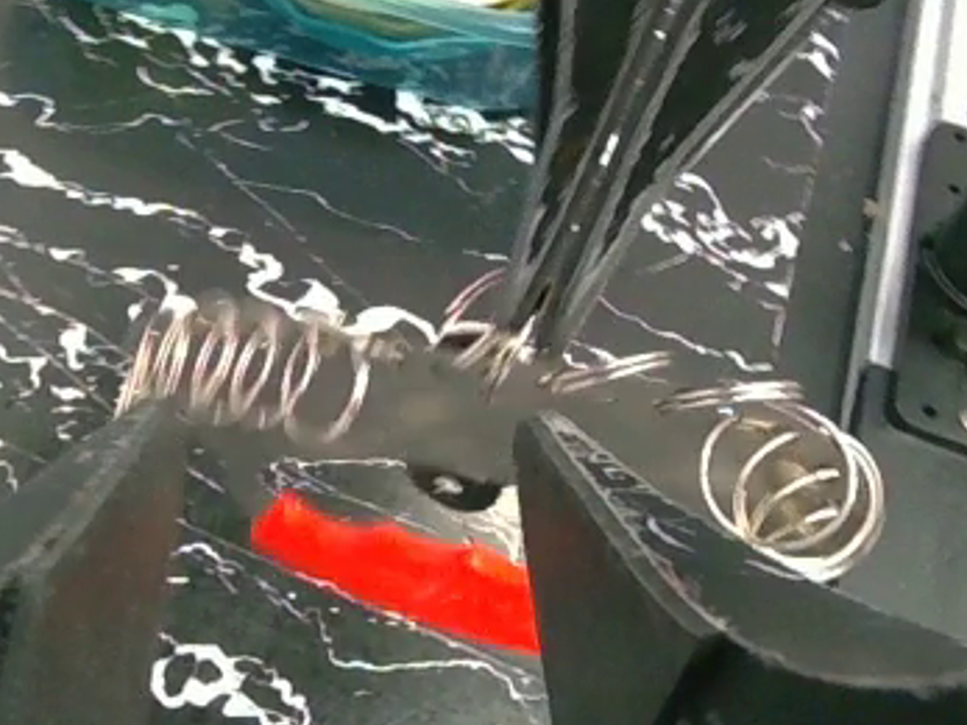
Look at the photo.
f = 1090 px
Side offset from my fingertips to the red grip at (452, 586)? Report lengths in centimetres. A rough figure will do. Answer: 2 cm right or so.
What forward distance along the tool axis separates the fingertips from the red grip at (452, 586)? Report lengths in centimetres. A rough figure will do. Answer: The red grip at (452, 586) is 3 cm ahead.
